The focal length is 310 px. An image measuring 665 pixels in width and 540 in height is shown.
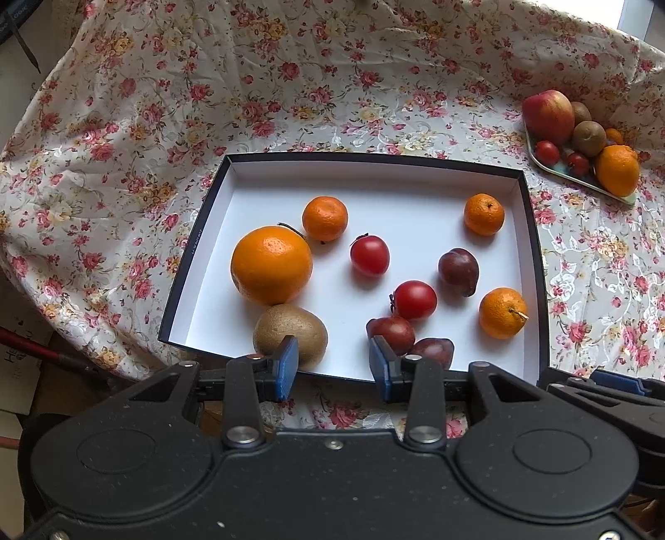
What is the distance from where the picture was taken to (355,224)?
0.299m

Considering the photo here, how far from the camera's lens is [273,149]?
0.373m

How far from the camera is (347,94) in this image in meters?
0.368

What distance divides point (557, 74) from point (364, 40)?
0.284m

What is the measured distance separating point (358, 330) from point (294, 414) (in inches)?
3.53

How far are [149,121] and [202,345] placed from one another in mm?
284

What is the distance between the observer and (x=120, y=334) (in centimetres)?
31.4

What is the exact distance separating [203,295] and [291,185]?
15.0cm

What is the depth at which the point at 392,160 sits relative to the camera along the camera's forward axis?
28.7 cm

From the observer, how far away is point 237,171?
1.088ft

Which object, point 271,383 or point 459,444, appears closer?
point 459,444

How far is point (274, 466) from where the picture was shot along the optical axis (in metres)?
0.051

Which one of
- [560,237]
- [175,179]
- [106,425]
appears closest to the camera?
[106,425]

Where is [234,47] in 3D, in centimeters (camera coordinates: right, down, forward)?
(-12.4, -27.5, 29.3)

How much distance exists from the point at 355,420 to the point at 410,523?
205 mm

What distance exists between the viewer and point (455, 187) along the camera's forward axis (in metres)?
0.299

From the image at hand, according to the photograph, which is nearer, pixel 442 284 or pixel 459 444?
pixel 459 444

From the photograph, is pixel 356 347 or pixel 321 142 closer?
pixel 356 347

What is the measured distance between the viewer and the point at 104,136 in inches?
10.29

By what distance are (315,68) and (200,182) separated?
21.2cm

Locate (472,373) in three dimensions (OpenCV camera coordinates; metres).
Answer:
(0.043, 0.033, 0.088)

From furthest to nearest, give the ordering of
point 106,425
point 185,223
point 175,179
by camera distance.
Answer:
1. point 175,179
2. point 185,223
3. point 106,425

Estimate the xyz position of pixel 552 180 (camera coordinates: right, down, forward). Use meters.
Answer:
(0.265, -0.111, 0.301)
